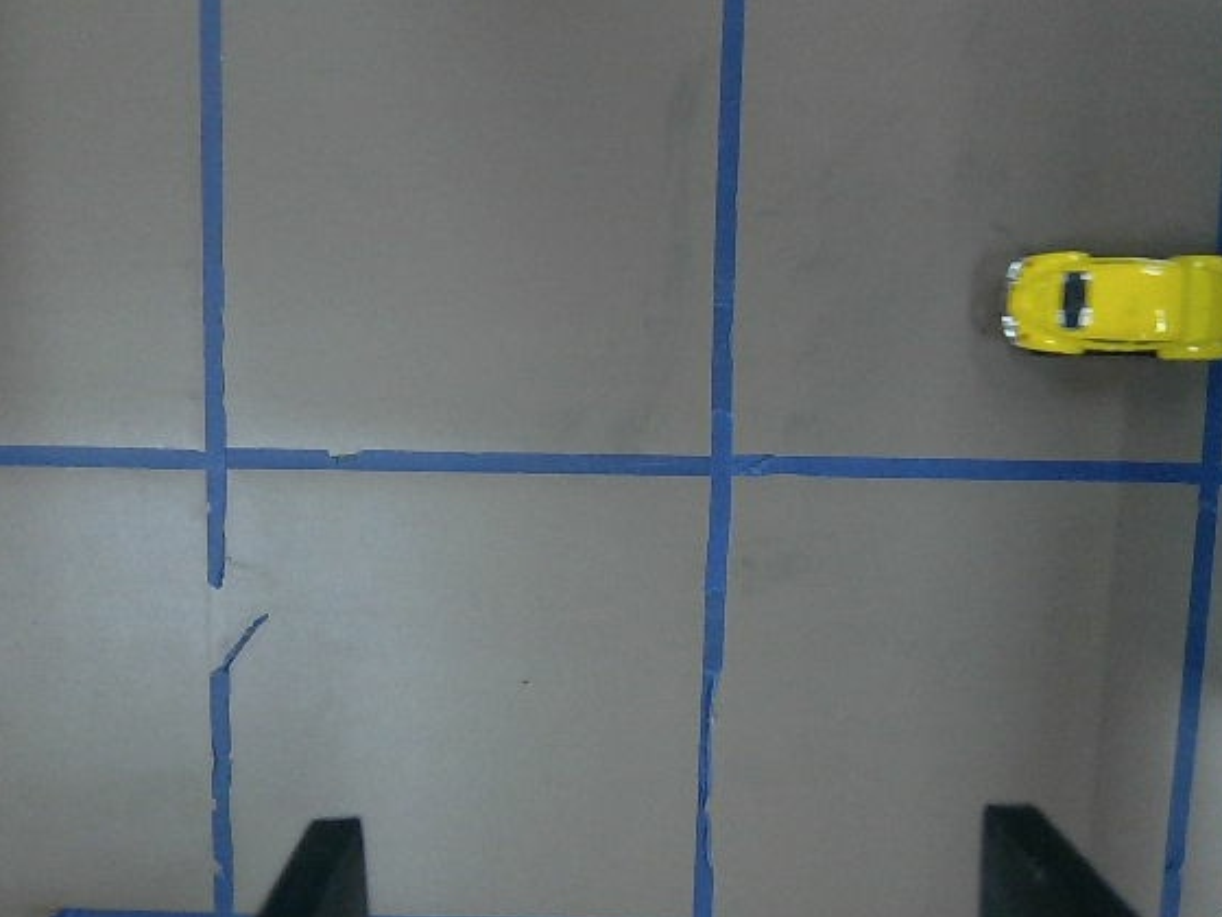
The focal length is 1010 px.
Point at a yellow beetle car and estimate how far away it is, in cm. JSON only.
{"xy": [1070, 302], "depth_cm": 46.3}
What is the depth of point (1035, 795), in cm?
51.3
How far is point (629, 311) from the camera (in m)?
0.49
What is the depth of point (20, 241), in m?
0.48
